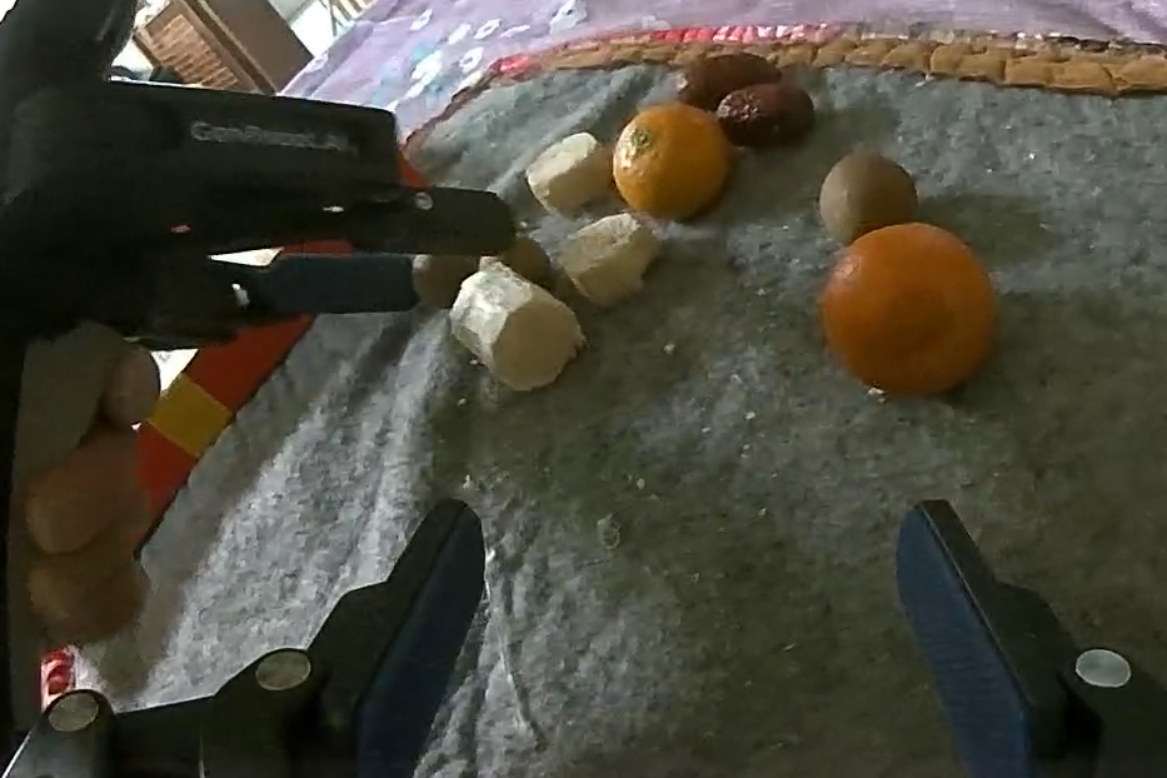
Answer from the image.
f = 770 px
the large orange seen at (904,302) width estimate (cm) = 3.4
